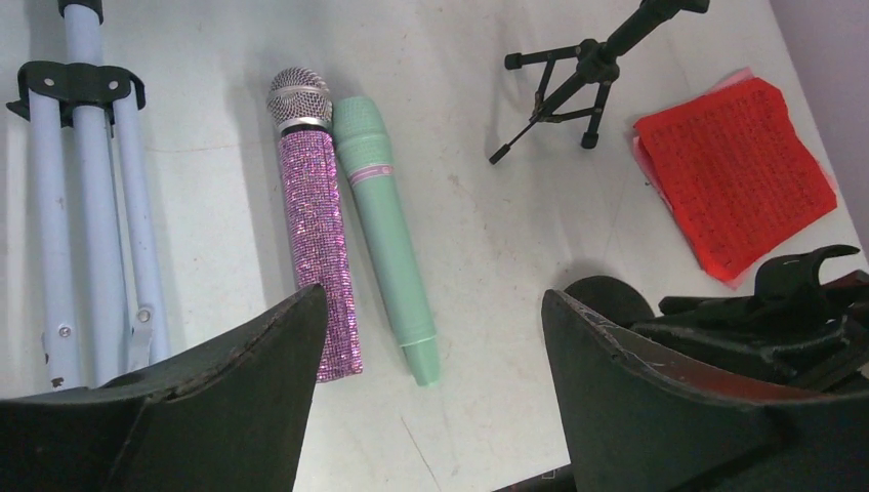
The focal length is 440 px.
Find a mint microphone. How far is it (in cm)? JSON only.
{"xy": [363, 148], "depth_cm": 34.2}
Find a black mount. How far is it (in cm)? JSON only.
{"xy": [595, 53], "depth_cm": 35.2}
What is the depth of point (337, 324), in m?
0.309
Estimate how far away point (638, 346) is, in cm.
9.4
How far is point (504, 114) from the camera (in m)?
0.448
